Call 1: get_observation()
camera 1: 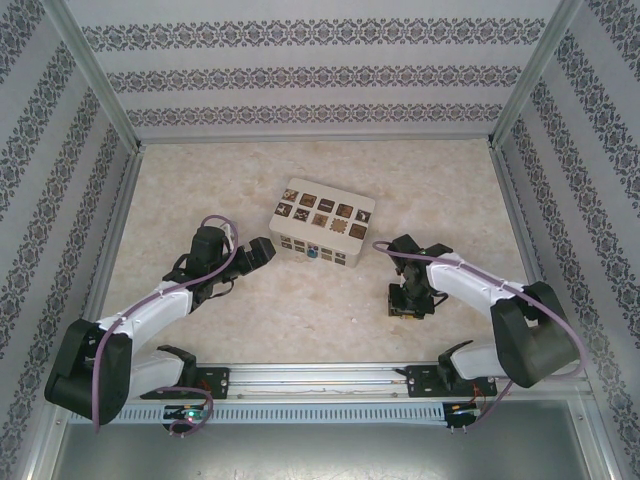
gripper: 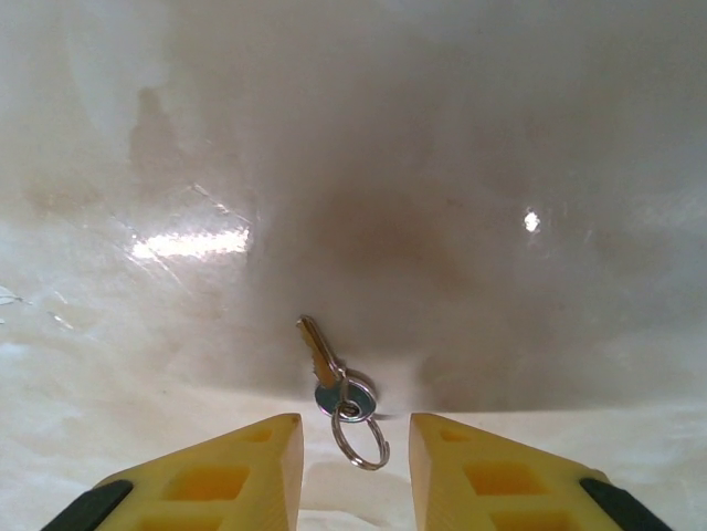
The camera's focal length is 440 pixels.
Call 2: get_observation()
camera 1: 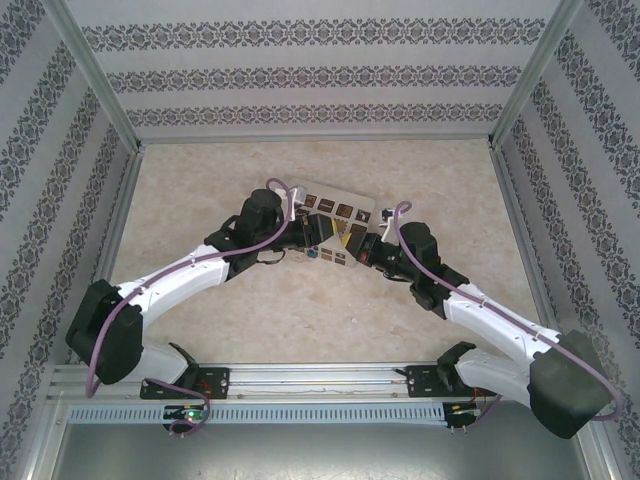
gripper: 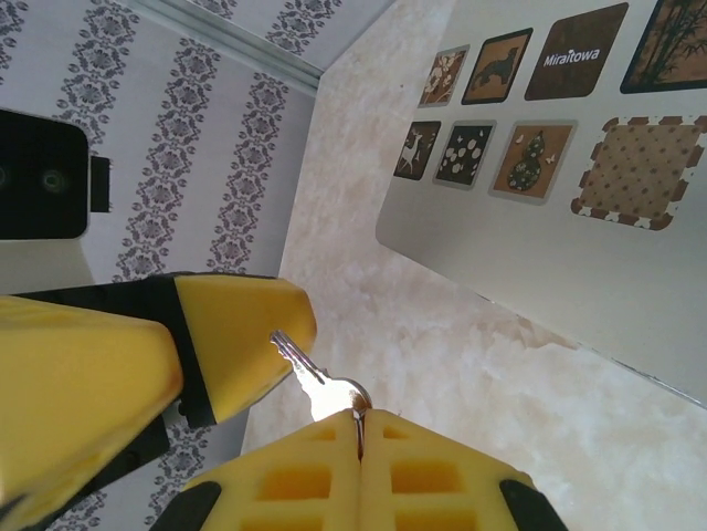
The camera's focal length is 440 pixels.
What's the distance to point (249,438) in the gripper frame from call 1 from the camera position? I'd estimate 7.8 cm.
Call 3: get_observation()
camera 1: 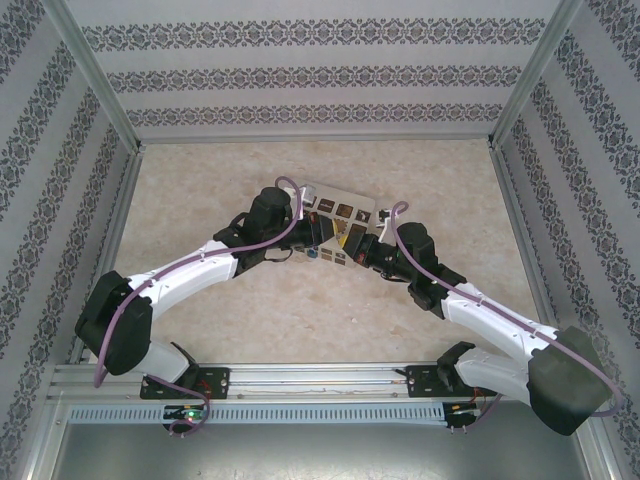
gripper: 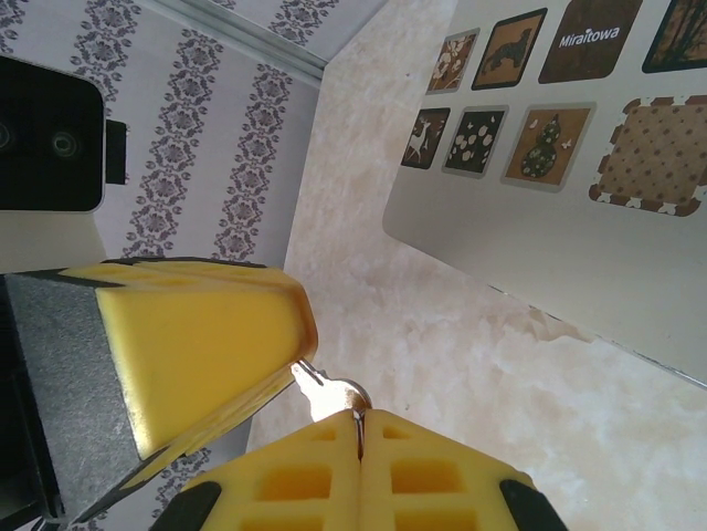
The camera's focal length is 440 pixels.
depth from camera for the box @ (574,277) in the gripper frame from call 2 Depth: 16.8 cm.
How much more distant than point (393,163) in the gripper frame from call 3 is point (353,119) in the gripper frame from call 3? Roughly 12.8 cm.
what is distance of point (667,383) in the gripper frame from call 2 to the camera 13.2 cm.
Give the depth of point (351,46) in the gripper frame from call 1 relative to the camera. Around 6.2 cm.
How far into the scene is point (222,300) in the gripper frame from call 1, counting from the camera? 8.7 cm, roughly.
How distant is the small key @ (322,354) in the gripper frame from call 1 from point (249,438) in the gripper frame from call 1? Best guess: 2.1 cm.
